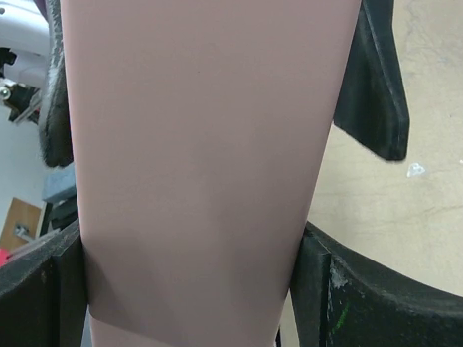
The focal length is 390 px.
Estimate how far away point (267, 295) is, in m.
0.125
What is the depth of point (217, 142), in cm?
10.0
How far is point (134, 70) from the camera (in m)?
0.092
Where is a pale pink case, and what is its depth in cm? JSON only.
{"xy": [206, 43], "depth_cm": 8.9}
